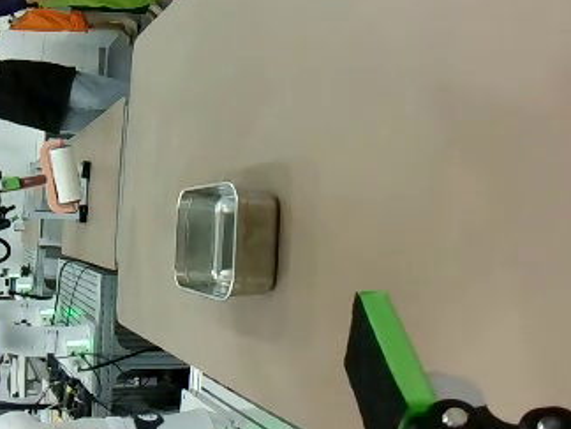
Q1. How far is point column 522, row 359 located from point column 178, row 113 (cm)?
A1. 73.1 centimetres

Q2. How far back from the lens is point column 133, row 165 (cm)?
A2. 121.8 centimetres

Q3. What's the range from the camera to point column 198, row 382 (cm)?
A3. 123.1 centimetres

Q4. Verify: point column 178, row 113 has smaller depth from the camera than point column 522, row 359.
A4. no

